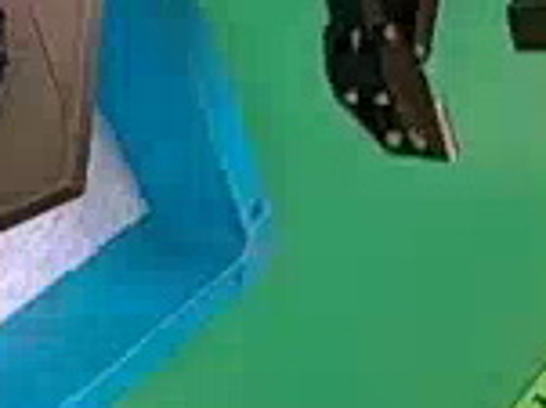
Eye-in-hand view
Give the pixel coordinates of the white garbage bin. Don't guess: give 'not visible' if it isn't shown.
not visible
